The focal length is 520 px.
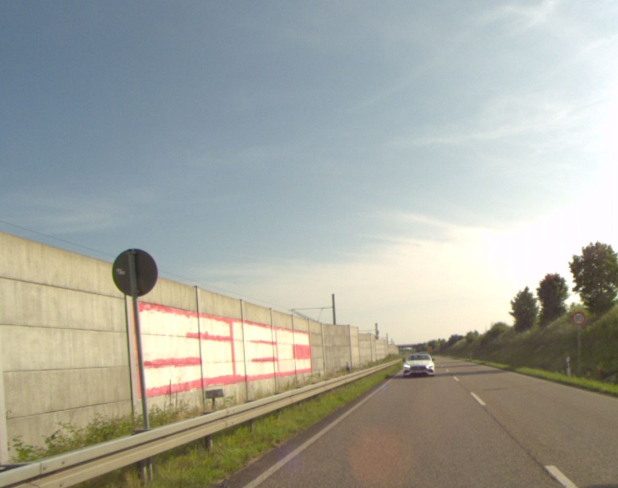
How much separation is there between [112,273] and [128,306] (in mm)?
484

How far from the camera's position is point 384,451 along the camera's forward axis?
326 inches

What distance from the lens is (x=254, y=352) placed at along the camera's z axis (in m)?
27.6

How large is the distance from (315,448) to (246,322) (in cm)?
1841

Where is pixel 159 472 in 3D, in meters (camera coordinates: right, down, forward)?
(-1.98, 2.97, 6.97)

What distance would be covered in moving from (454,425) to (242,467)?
16.2 feet

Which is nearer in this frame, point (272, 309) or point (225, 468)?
point (225, 468)

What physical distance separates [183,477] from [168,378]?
12.0 meters

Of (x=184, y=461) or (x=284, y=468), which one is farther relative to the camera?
(x=184, y=461)

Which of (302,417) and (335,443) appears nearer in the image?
(335,443)

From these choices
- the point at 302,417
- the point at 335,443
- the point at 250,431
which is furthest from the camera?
the point at 302,417

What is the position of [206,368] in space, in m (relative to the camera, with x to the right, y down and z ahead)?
(-4.12, 4.96, 21.83)

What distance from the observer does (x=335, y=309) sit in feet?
178

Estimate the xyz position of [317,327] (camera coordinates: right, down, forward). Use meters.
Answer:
(0.58, 6.78, 43.74)

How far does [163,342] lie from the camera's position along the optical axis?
1893 cm

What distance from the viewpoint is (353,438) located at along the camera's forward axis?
9778mm

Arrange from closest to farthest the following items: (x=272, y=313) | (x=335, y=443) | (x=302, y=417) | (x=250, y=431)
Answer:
(x=335, y=443) → (x=250, y=431) → (x=302, y=417) → (x=272, y=313)

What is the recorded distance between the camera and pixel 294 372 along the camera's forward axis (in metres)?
34.9

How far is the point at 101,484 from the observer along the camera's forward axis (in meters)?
5.38

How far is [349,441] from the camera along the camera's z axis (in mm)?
9526

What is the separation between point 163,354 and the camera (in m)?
18.8

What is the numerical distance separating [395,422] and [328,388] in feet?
17.7

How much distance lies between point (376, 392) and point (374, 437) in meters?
11.2
